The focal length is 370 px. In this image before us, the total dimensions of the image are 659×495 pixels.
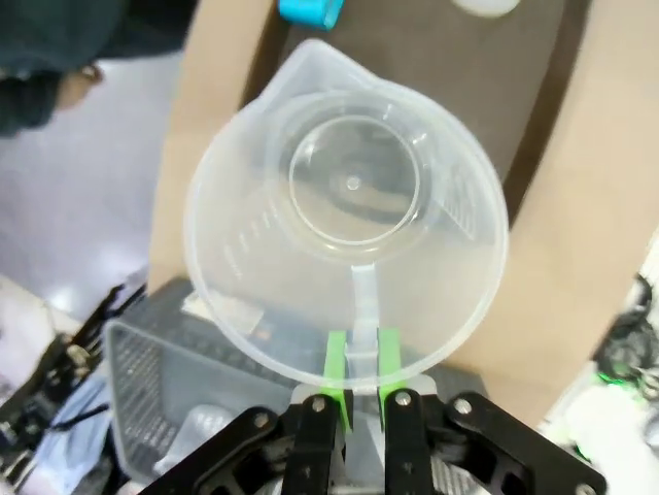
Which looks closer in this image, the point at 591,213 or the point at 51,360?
the point at 591,213

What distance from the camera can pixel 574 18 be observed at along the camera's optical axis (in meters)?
0.260

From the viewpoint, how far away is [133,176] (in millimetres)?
1360

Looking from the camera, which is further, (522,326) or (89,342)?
(89,342)

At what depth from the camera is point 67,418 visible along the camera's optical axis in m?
1.320

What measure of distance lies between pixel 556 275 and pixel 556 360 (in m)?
0.130

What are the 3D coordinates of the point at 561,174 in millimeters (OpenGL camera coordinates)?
(244, 83, -340)

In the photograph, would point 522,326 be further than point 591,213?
Yes

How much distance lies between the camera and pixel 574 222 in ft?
1.171

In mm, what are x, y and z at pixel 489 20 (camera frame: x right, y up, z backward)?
(152, 225, -290)

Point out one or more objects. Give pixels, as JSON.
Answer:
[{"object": "beaker", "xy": [350, 206]}]

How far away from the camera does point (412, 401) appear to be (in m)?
0.099

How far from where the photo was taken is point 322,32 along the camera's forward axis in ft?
1.033

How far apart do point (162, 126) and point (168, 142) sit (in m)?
1.063

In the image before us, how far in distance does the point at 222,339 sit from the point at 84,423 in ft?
5.364

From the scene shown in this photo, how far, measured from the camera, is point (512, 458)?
0.075 m

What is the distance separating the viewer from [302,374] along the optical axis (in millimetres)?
118

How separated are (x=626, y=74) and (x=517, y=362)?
37.8 centimetres
